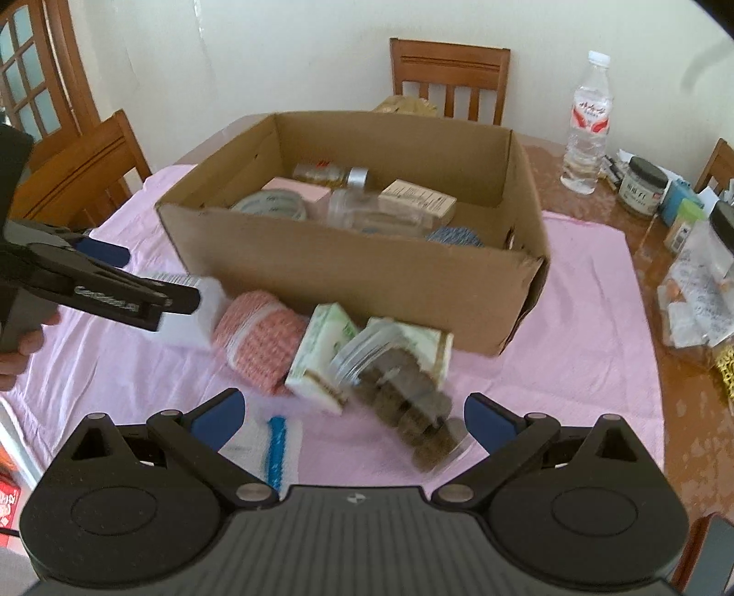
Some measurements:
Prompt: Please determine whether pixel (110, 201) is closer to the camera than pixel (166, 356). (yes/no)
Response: No.

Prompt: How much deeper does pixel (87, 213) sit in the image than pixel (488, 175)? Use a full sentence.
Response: Pixel (87, 213) is farther from the camera than pixel (488, 175) by 231 mm.

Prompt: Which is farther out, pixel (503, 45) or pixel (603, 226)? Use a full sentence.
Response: Between pixel (503, 45) and pixel (603, 226), the one lying at greater depth is pixel (503, 45).

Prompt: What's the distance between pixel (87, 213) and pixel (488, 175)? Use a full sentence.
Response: The real-world distance between pixel (87, 213) and pixel (488, 175) is approximately 792 mm.

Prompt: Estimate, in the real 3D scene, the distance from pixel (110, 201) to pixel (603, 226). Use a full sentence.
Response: Measured point to point, pixel (110, 201) and pixel (603, 226) are 949 mm apart.

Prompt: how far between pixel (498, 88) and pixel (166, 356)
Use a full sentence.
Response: distance from pixel (498, 88) to pixel (166, 356) is roughly 1125 mm

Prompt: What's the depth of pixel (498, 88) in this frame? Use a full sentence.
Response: The range from the camera to pixel (498, 88) is 831 mm.

